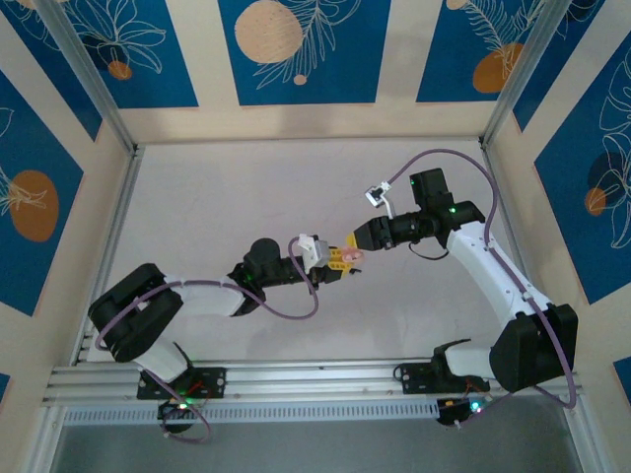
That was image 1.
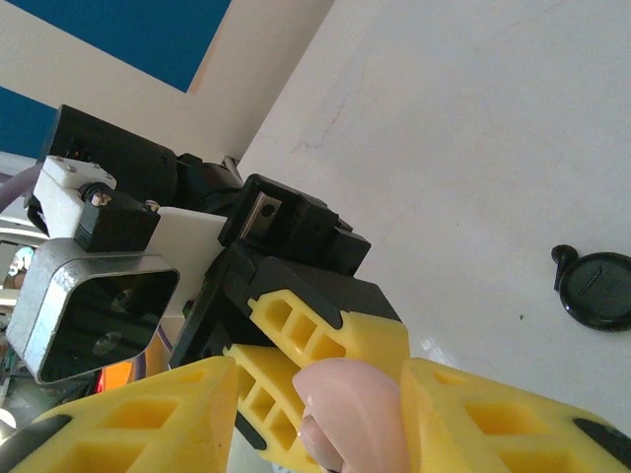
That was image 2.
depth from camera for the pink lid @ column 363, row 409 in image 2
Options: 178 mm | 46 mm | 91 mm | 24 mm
91 mm
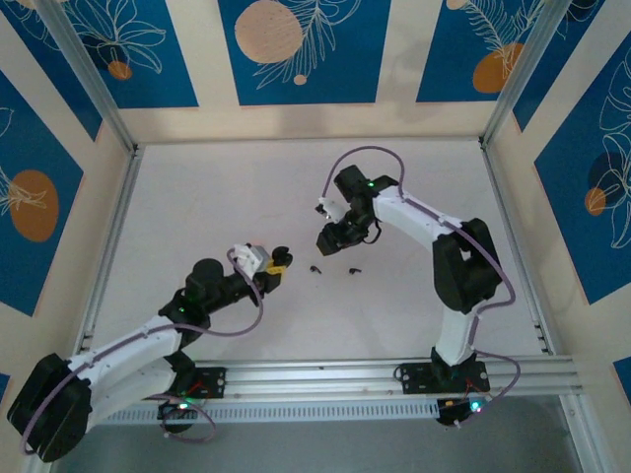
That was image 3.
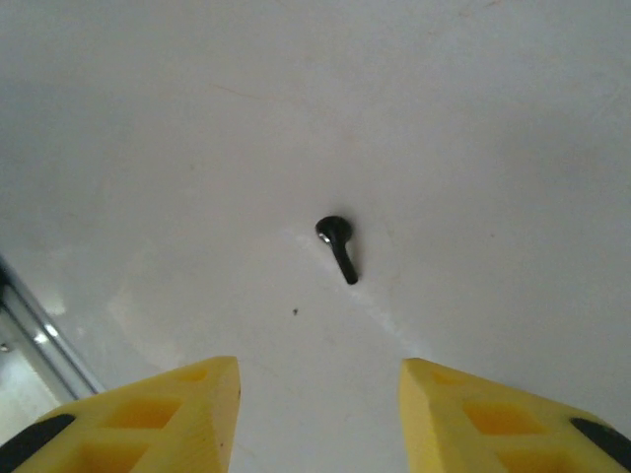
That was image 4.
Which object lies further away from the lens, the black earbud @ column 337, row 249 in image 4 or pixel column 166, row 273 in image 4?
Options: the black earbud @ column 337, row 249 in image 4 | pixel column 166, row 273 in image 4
pixel column 166, row 273 in image 4
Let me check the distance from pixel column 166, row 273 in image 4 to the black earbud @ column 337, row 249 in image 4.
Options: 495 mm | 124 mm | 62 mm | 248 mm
124 mm
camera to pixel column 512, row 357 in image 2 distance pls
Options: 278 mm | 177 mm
278 mm
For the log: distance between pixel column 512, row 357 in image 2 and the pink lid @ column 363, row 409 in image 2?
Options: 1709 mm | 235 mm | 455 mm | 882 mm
235 mm
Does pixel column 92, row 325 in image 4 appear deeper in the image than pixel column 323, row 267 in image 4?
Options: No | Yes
Yes
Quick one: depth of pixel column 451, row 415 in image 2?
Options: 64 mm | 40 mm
64 mm
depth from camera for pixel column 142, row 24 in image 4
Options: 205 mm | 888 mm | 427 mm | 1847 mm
205 mm
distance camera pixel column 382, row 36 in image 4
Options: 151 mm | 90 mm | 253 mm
151 mm
